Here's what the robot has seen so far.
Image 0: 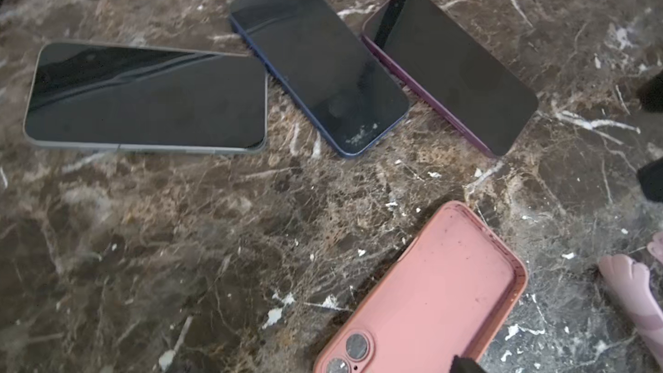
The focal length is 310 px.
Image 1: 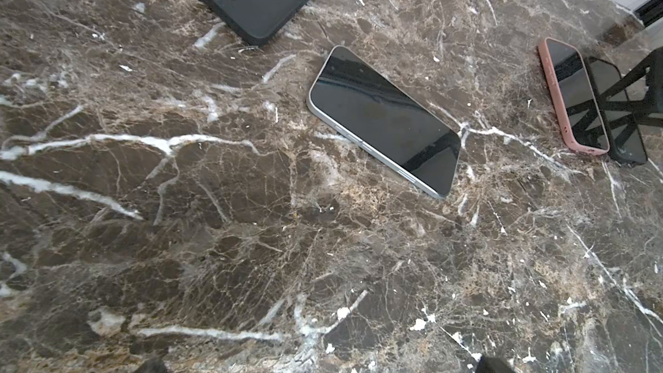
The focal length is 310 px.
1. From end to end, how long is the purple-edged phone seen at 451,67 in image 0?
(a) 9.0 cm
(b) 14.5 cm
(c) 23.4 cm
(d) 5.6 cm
b
